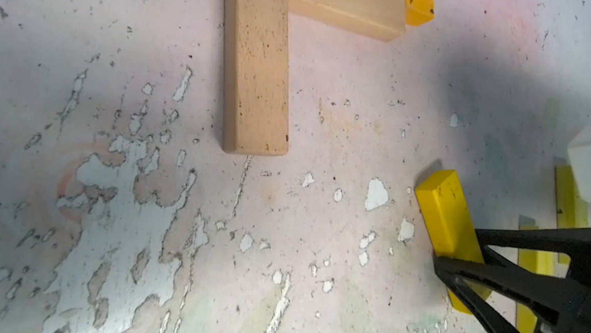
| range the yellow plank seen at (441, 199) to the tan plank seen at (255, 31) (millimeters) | 157 |
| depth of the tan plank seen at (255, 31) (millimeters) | 162 |
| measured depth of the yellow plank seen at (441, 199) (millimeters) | 222 |
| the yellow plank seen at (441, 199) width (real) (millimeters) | 31 |
